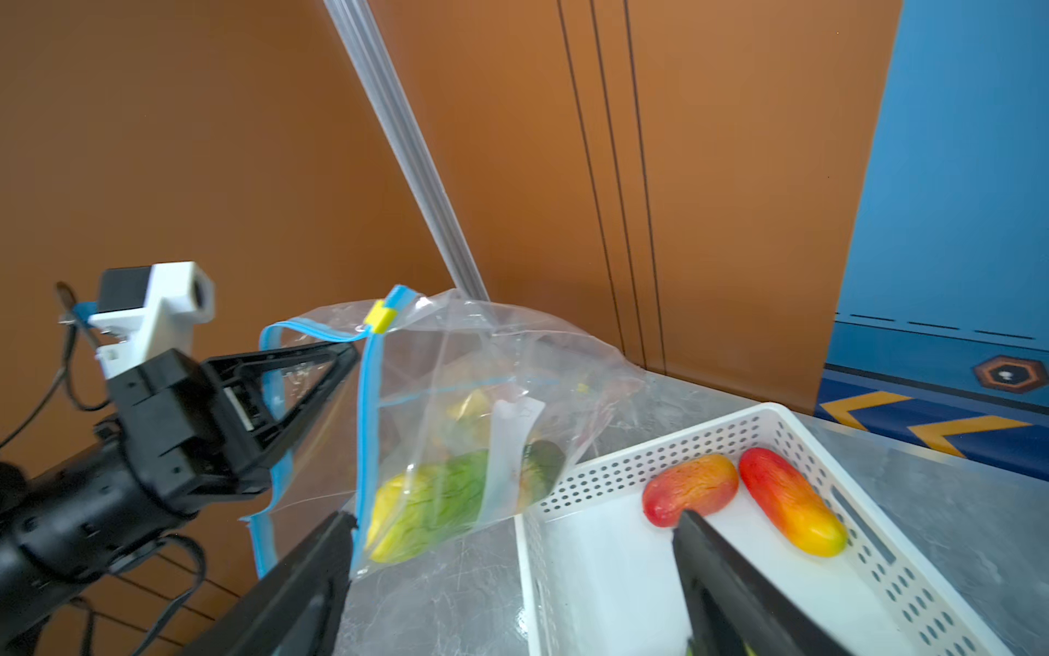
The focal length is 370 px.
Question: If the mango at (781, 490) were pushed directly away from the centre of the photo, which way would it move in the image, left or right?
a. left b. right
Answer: b. right

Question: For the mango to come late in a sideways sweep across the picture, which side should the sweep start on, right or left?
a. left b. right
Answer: a. left

